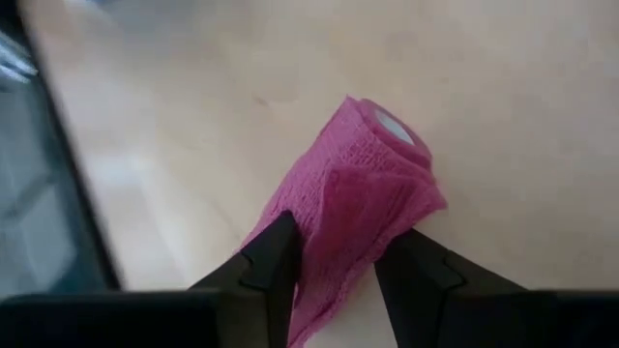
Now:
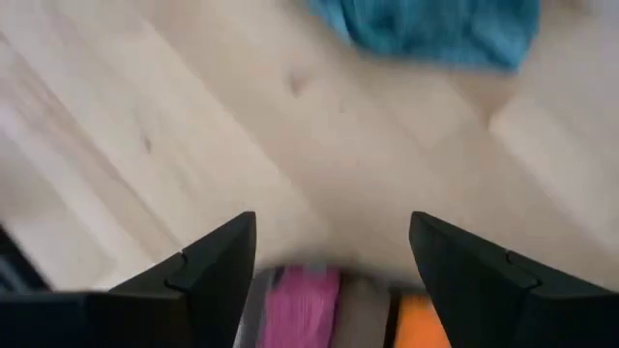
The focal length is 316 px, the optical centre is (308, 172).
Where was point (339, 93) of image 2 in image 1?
out of view
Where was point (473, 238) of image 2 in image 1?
on the gripper
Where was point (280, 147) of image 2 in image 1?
out of view
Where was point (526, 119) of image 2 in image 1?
out of view
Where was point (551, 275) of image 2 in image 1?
on the gripper
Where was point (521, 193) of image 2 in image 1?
out of view
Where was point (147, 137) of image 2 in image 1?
out of view
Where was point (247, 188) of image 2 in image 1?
out of view
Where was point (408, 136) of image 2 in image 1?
out of view
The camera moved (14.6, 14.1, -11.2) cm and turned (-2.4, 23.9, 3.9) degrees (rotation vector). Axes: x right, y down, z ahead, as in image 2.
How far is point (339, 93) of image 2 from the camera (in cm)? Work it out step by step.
Match in image 1: out of view, so can't triangulate
Depth by eye ≈ 24.2 cm
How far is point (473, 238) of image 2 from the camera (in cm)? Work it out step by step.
Match in image 1: it moves with the camera, so can't triangulate
Depth by eye ≈ 8.4 cm
